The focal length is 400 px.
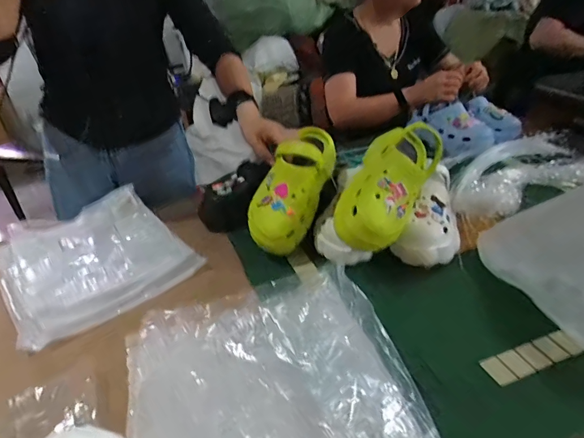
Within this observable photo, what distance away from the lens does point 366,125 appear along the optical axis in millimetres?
1376

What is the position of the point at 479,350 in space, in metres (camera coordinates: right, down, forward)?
(0.332, 0.233, 0.723)

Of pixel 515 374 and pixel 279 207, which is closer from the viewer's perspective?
pixel 515 374

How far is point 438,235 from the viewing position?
2.463ft

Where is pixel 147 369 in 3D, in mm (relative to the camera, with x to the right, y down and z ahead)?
(-203, 212, 556)

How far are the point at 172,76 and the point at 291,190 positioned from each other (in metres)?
0.519

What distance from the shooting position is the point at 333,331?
59.4 centimetres

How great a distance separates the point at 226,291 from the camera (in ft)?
2.435

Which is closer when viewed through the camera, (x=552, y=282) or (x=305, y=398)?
(x=305, y=398)

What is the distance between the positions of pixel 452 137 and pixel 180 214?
31.84 inches

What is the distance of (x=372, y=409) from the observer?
1.629 ft

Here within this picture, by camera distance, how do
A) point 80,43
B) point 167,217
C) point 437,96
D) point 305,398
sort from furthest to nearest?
point 437,96, point 167,217, point 80,43, point 305,398

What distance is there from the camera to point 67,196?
1004mm

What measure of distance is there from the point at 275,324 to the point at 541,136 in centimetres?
104.1

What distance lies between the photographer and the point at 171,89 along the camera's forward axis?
1.022 m

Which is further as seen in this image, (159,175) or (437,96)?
(437,96)

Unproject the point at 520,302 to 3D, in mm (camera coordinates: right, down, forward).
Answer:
(380, 139, 679)

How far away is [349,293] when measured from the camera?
61.0cm

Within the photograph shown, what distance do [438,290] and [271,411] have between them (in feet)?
1.360

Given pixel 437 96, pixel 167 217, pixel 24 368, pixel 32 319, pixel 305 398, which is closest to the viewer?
pixel 305 398

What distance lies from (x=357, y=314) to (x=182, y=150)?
0.717 meters

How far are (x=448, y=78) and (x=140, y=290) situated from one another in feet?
3.448

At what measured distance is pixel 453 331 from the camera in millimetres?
759
